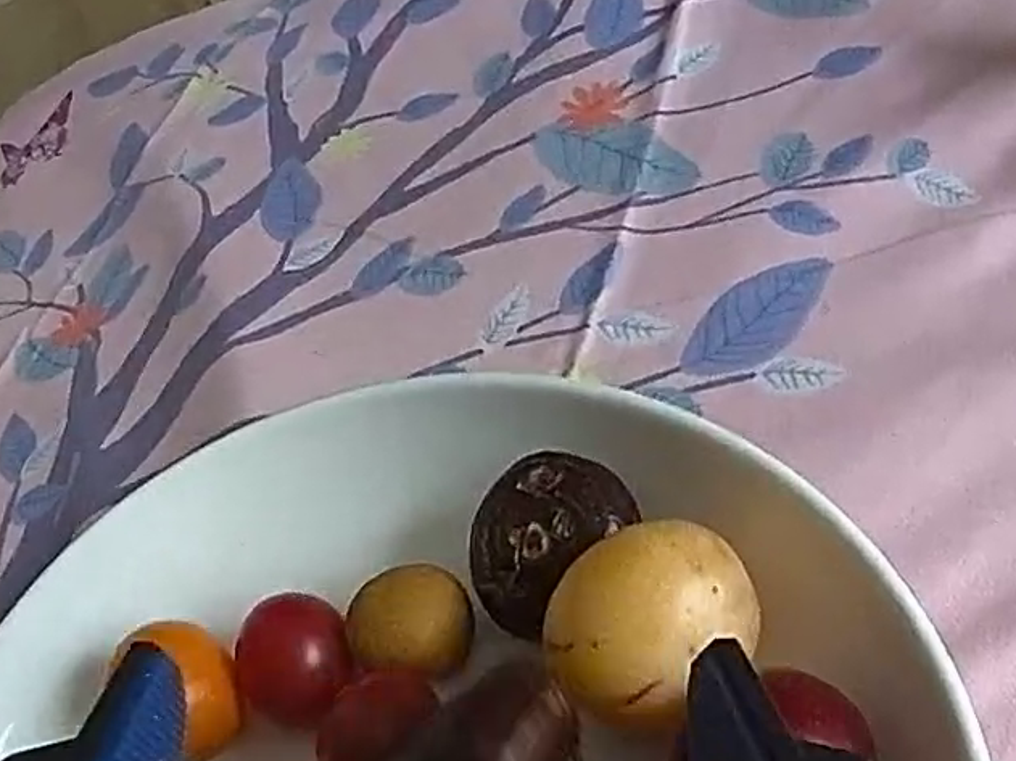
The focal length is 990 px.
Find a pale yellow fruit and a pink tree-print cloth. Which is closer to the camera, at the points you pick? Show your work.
Pale yellow fruit: at (651, 625), depth ≈ 17.7 cm
Pink tree-print cloth: at (995, 343), depth ≈ 23.2 cm
Comparison: 17.7 < 23.2
Closer: pale yellow fruit
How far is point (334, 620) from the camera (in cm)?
22.6
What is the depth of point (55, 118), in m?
0.553
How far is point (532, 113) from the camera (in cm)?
36.7
